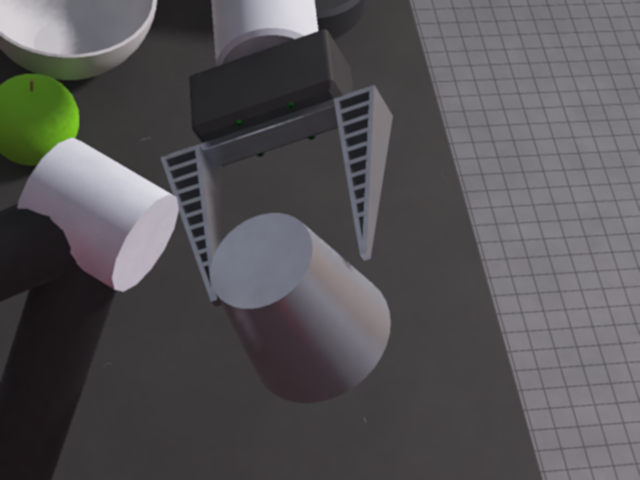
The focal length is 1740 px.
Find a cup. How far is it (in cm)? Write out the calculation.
Position in the image: (299, 309)
Edges: (223, 239), (362, 379)
Size in pixels = √((362 - 223)² + (379 - 239)²) = 197 px
Actual size ≈ 11.2 cm
Depth = focal length × actual size / size in pixels = 1740 × 11.2 / 197 = 98.9 cm
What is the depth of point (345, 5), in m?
1.385
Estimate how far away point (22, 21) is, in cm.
136.8
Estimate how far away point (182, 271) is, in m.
1.243
